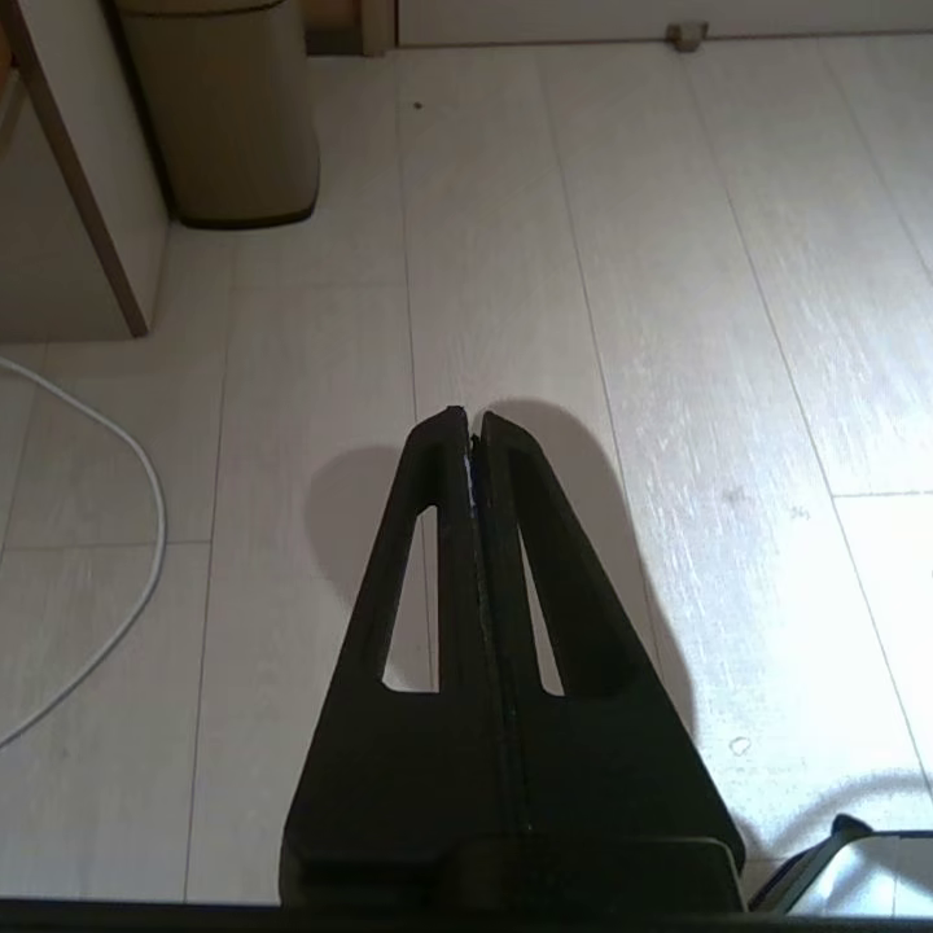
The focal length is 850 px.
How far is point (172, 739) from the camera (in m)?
0.696
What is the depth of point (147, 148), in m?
0.900
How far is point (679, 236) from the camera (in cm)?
97.5
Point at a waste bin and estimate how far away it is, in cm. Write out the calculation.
Pixel: (218, 53)
Opposite edges: (151, 118), (309, 98)
Apparent size = √((309 − 151)² + (118 − 98)²) = 159 px
Real size ≈ 16.4 cm
Distance from the camera = focal length × real size / apparent size = 850 × 16.4 / 159 = 87.7 cm
